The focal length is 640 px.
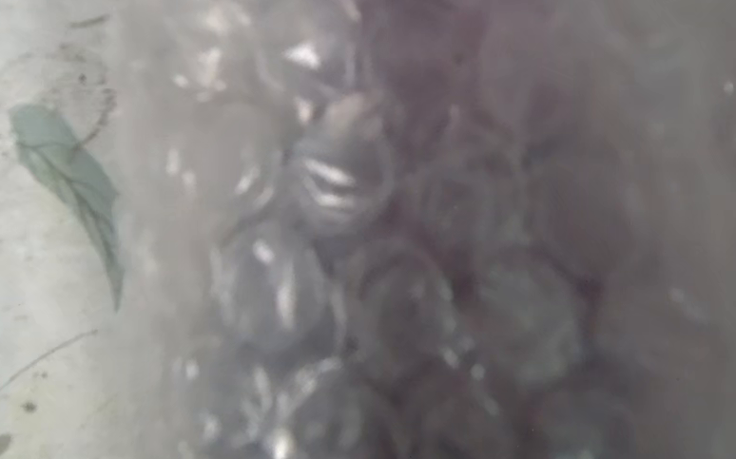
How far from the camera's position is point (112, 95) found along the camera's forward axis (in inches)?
4.06

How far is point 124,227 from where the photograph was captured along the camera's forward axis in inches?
4.23

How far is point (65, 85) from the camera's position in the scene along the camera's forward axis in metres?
0.102

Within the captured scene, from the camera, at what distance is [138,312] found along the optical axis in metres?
0.111

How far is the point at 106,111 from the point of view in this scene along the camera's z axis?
0.104 meters

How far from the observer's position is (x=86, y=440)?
114mm

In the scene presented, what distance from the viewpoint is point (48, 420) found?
0.368 ft
